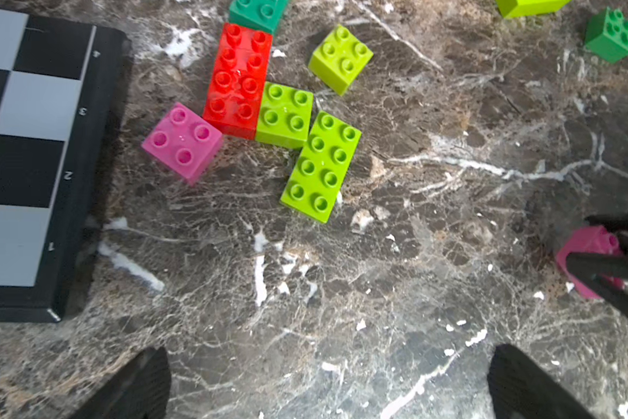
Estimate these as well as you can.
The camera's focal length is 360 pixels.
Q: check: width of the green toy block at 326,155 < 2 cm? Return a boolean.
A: false
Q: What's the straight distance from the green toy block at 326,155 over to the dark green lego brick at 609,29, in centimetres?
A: 28.3 cm
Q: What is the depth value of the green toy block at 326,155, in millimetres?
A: 234 mm
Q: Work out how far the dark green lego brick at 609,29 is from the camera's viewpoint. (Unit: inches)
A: 12.5 in
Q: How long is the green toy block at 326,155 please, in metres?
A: 0.062 m
